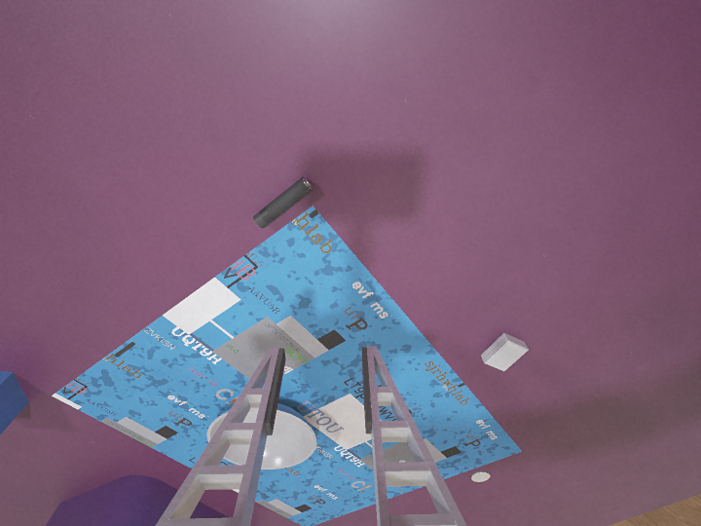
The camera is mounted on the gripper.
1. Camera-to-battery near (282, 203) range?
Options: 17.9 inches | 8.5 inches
8.5 inches
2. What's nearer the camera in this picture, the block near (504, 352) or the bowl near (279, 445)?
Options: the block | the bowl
the block
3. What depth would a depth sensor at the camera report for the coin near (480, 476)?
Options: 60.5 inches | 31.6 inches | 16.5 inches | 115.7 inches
16.5 inches
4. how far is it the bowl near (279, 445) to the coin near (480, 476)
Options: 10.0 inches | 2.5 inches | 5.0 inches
10.0 inches
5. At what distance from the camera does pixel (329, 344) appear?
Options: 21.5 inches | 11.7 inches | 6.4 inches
11.7 inches
